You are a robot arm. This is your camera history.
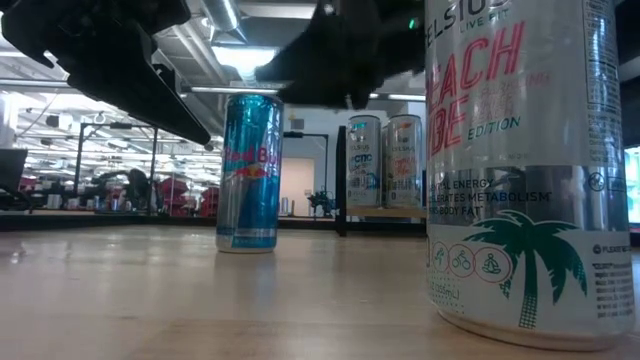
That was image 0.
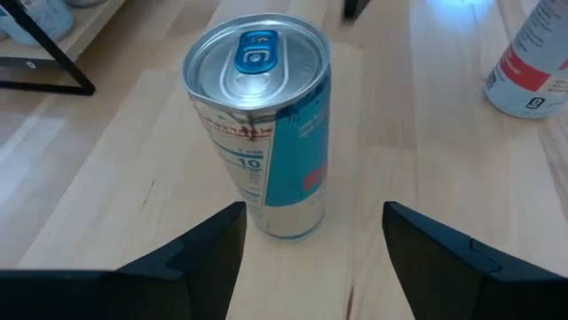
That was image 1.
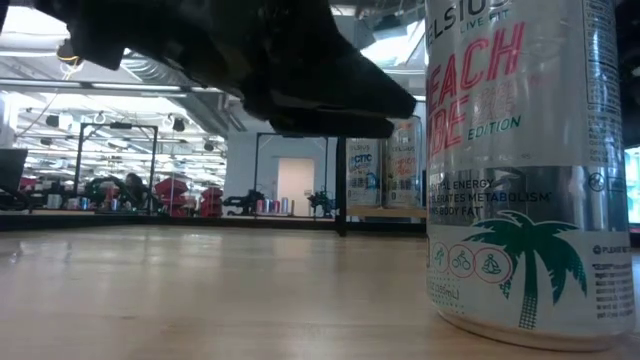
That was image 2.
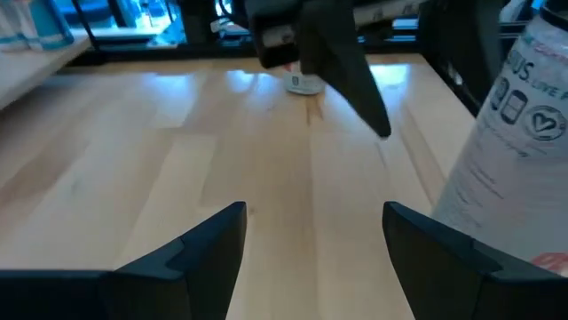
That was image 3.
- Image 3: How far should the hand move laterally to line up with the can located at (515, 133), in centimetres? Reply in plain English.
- 6.5 centimetres right.
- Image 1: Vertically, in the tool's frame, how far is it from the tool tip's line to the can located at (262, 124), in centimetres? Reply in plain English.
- Nudge it 3.4 centimetres up.
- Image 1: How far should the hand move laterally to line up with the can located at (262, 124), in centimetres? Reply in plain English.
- My estimate is 1.8 centimetres left.
